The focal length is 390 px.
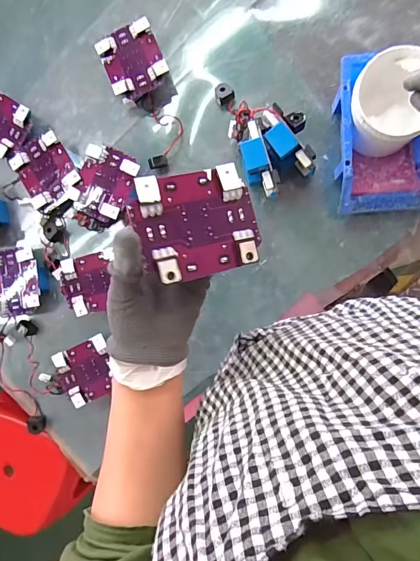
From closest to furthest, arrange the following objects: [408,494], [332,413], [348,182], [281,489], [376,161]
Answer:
1. [408,494]
2. [281,489]
3. [332,413]
4. [348,182]
5. [376,161]

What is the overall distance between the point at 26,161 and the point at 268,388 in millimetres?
496

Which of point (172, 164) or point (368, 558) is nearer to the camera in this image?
point (368, 558)

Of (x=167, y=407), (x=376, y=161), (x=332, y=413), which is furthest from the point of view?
(x=376, y=161)

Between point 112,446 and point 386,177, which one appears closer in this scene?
point 112,446

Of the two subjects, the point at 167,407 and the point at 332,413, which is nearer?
the point at 332,413

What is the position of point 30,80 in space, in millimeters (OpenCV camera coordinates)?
(-271, -301, 586)

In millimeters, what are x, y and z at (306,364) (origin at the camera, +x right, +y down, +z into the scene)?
(69, 61, 281)

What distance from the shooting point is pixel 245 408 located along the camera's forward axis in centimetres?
26.2

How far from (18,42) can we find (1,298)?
38.5 centimetres

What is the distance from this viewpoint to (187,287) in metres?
0.335

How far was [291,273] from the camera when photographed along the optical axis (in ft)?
1.809

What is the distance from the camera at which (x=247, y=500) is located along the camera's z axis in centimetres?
18.6

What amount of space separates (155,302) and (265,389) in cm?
11.9

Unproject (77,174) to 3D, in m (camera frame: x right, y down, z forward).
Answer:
(-0.189, -0.151, 0.553)

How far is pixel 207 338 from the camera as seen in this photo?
55.7 centimetres

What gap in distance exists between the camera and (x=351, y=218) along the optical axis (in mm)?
543

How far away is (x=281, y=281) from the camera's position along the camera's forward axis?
55.0cm

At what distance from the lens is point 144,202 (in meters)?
0.286

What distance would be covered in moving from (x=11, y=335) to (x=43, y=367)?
2.84 inches

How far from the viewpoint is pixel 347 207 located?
50.1cm

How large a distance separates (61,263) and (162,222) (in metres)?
0.310

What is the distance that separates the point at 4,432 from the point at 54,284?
0.611 metres
